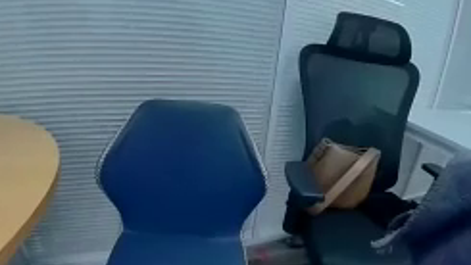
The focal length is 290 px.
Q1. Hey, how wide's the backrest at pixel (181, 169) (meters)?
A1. 0.424 meters

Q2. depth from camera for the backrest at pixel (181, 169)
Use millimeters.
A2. 740 millimeters

